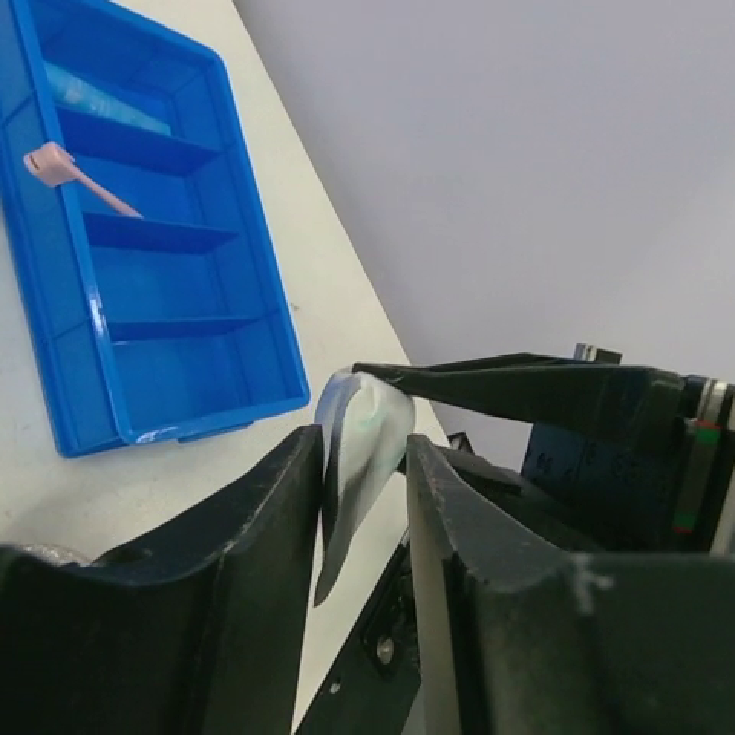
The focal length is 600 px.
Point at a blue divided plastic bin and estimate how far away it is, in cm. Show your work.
Position in the image: (193, 374)
Edges: (10, 239), (253, 181)
Size in pixels = sqrt((253 - 10)**2 + (239 - 181)**2) = 250 px
Real size ~ 21.0 cm
Distance from the camera = focal length * real size / size in pixels = 600 * 21.0 / 250 = 50.4 cm
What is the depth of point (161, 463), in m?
0.503
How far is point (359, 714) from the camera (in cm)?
62.0
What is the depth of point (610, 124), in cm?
69.2
